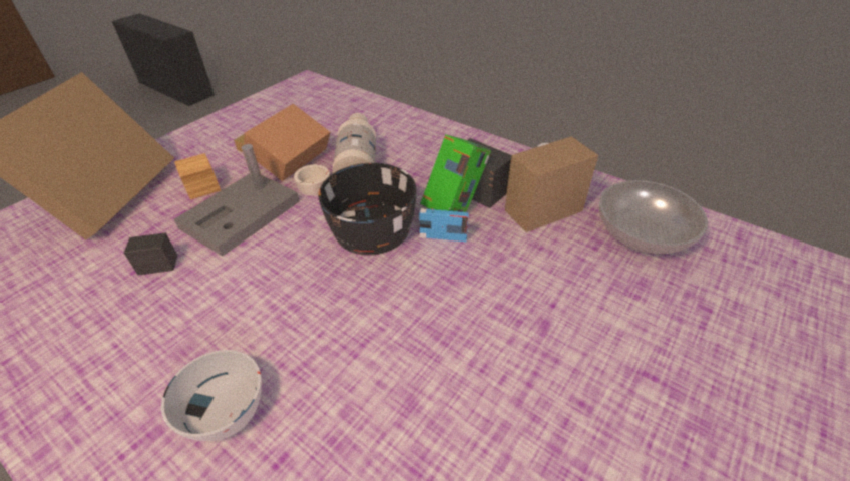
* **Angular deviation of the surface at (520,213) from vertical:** 0 deg
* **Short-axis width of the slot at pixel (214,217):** 2.0 centimetres
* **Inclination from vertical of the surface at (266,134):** 66 deg
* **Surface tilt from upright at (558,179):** 0 deg
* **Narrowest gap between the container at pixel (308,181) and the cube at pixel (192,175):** 10.4 centimetres
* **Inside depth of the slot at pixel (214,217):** 0.7 centimetres
